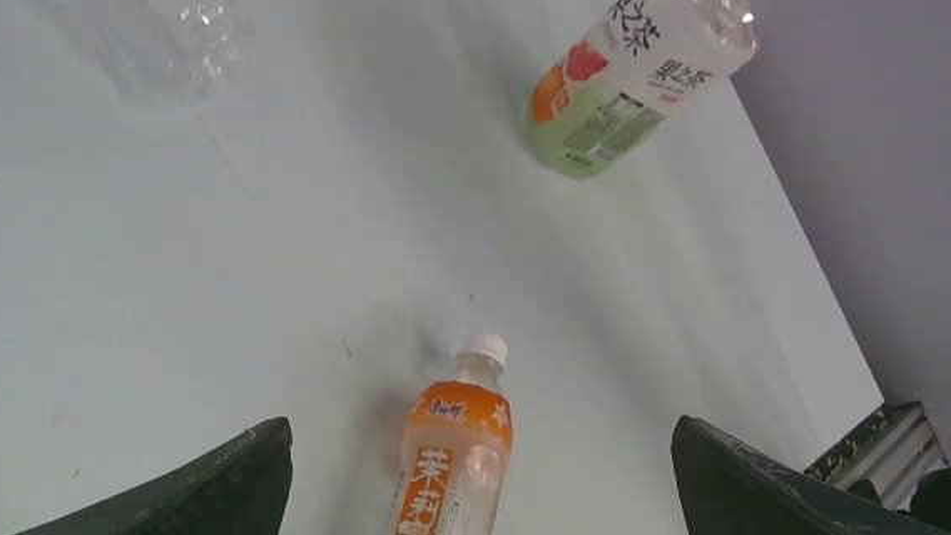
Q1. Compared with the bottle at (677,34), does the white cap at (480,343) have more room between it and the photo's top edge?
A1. Yes.

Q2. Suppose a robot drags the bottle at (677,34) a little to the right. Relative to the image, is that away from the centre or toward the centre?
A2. Away from the centre.

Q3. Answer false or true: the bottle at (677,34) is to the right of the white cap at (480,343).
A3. True.

